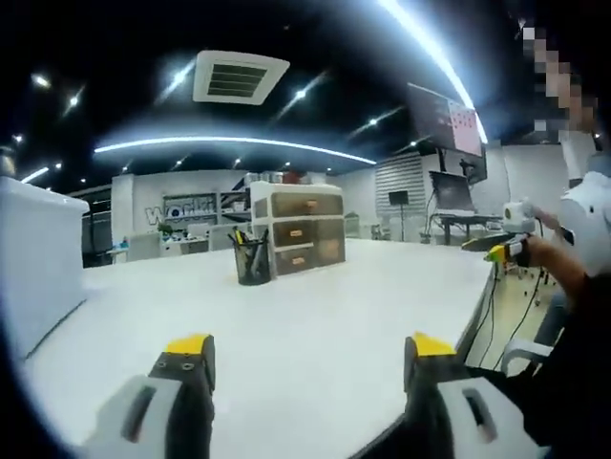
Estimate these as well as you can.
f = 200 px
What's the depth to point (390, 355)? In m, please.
0.17 m.
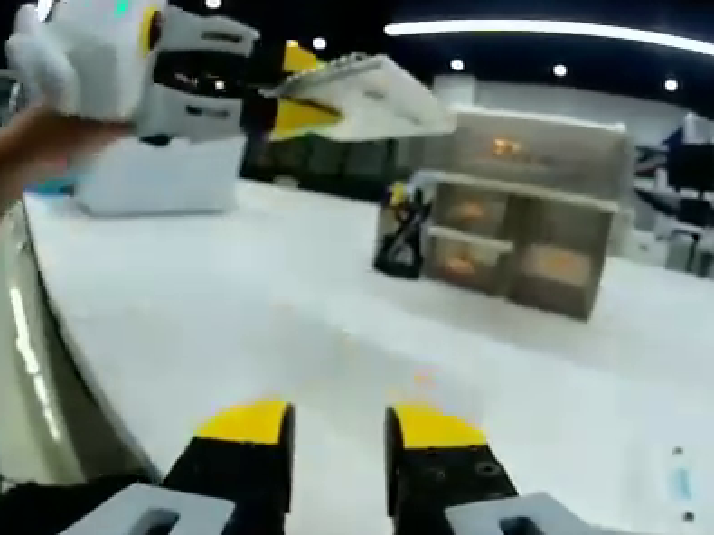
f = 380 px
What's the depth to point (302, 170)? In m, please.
6.09 m.
